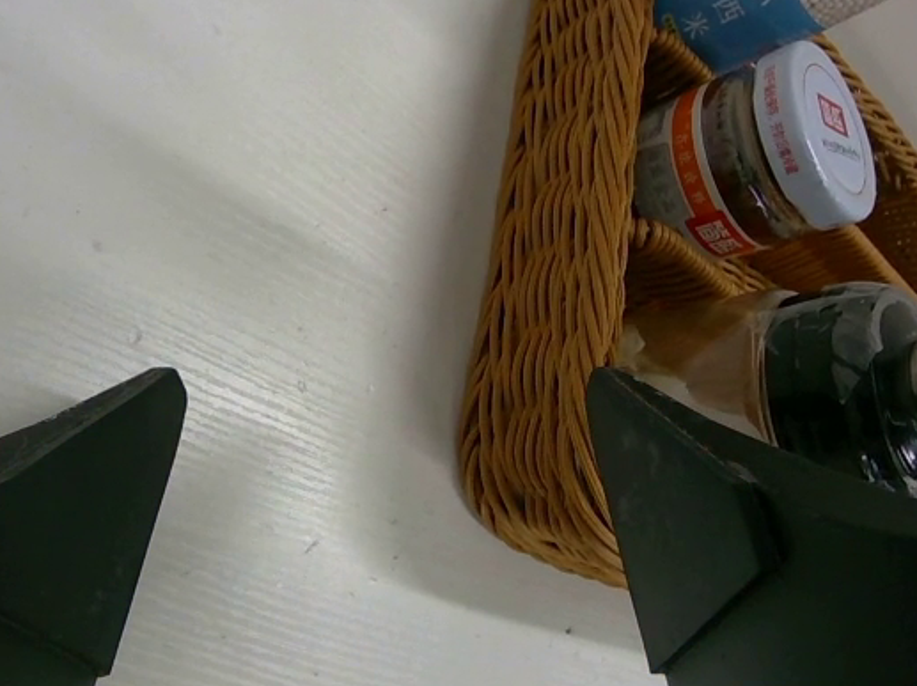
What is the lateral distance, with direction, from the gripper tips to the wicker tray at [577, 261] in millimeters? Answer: 57 to the right
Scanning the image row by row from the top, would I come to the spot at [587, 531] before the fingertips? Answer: no
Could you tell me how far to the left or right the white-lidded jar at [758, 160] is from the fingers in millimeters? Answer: 114 to the right
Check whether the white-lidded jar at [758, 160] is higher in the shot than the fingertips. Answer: yes
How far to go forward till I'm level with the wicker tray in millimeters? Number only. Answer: 62
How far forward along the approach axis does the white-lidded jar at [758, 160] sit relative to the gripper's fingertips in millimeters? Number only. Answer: 88
